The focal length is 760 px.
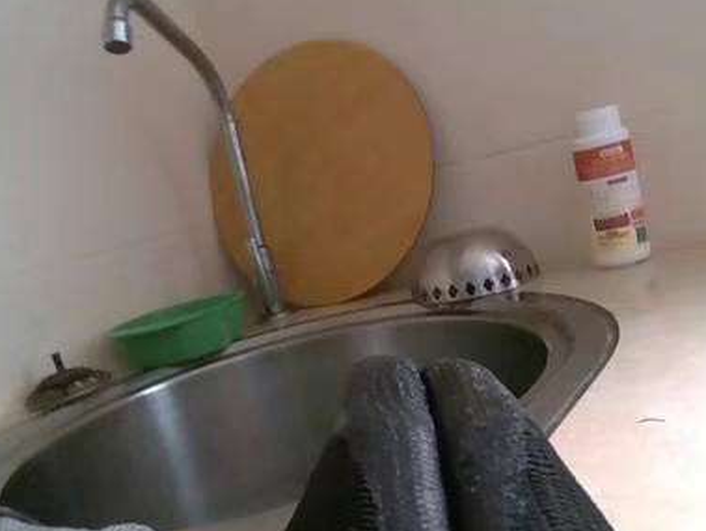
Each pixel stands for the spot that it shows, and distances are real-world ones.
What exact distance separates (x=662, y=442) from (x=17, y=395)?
1.862 feet

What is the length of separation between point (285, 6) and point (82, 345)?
0.43 meters

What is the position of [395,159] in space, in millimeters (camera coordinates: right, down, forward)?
(45, -110, 802)

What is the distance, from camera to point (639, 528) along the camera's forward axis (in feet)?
0.77

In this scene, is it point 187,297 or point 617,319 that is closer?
point 617,319

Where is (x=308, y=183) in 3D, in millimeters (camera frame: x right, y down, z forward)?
(-49, -89, 842)

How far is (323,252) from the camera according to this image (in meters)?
0.83

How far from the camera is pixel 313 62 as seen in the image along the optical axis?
2.781 ft

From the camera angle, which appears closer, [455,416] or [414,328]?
[455,416]

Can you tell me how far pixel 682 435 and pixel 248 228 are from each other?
2.002 ft

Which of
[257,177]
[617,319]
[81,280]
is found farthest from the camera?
[257,177]

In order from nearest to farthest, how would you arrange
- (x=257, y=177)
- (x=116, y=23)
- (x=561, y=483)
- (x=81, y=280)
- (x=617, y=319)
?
(x=561, y=483) → (x=617, y=319) → (x=116, y=23) → (x=81, y=280) → (x=257, y=177)

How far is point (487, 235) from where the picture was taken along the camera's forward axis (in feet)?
2.36

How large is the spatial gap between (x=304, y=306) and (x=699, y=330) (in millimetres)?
480

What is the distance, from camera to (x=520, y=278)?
683mm

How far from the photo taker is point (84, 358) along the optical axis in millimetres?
736

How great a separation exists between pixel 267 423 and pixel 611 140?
390mm

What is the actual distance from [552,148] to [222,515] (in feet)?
1.51

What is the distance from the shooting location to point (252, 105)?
0.88 metres

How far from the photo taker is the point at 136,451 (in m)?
0.63

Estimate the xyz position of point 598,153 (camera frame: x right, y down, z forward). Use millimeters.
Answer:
(206, -94, 638)

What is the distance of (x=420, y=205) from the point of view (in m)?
0.79

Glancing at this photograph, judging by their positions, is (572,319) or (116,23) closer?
(572,319)
